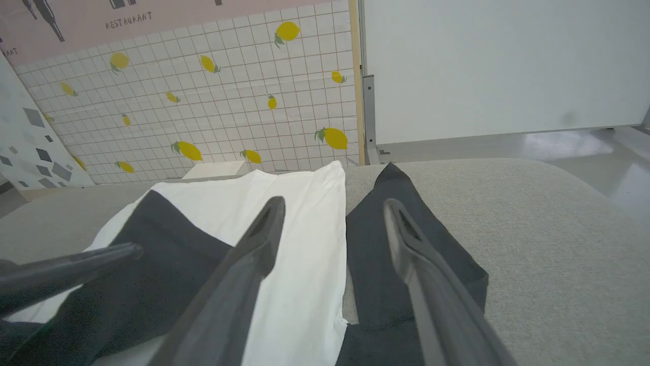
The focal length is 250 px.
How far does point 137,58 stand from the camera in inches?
32.24

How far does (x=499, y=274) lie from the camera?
22.0cm

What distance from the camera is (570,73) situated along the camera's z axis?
87.2 centimetres

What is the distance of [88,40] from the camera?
31.32 inches

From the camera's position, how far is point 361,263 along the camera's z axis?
0.247m

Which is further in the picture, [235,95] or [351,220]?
[235,95]

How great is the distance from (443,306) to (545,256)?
248mm

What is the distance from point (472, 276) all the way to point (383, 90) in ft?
2.886

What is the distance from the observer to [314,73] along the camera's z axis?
79.9cm

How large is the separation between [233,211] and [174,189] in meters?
0.164

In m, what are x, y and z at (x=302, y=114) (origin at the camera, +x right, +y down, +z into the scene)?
(-0.077, -0.240, 0.881)

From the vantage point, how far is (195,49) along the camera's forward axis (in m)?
0.790

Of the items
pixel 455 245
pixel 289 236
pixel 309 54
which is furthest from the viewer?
pixel 309 54

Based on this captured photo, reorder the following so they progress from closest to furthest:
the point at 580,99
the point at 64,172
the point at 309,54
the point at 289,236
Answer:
the point at 289,236
the point at 309,54
the point at 580,99
the point at 64,172

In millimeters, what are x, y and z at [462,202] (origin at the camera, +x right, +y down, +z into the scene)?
(173, 25, 311)

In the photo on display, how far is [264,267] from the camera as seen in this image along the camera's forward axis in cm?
8.0

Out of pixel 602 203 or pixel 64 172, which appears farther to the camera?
pixel 64 172

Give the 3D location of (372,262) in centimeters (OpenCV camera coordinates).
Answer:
(4.7, 7.8, 24.5)

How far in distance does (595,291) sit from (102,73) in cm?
130.5

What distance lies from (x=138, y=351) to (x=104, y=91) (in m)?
1.075

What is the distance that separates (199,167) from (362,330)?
1007mm

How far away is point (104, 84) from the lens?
879mm
